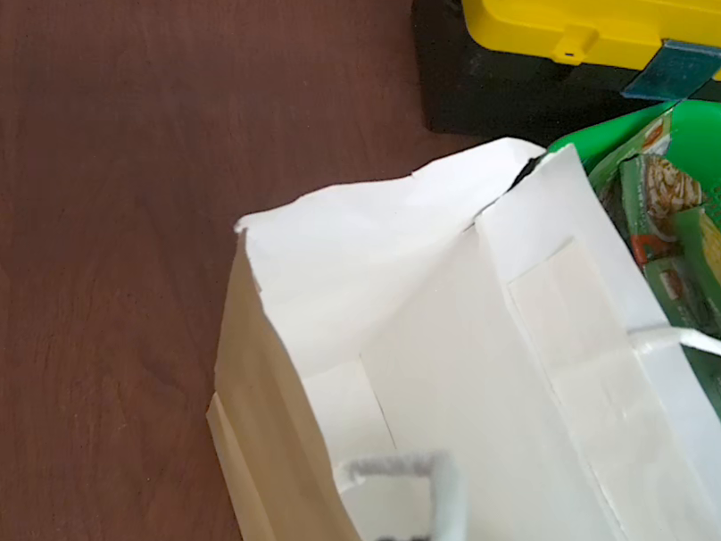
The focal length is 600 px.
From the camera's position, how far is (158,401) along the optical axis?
1.345ft

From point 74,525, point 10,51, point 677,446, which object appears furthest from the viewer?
point 10,51

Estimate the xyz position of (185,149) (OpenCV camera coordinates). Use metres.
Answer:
(-0.133, -0.089, 0.473)

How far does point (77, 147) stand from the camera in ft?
1.491

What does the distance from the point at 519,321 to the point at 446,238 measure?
5.0 cm

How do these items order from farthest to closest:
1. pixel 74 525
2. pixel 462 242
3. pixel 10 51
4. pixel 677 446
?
pixel 10 51
pixel 74 525
pixel 462 242
pixel 677 446

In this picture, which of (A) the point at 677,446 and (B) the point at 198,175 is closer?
(A) the point at 677,446

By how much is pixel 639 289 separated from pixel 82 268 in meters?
0.355

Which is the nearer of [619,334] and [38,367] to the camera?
[619,334]

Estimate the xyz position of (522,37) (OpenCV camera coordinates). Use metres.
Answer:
(0.114, -0.153, 0.398)

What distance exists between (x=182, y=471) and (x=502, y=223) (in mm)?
259

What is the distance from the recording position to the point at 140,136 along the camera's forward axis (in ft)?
1.537

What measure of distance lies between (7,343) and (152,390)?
91mm

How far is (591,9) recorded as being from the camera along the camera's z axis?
39.1 centimetres

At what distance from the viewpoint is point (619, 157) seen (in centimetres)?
47.9

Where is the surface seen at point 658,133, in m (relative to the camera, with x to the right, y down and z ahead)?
(0.250, -0.108, 0.472)

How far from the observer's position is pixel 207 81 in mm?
498

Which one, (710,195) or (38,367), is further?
(710,195)

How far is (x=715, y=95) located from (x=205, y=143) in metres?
0.427

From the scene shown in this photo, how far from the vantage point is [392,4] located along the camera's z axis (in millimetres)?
571

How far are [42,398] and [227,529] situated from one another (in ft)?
0.445

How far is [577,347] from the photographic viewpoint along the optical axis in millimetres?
243

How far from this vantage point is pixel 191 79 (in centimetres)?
49.5
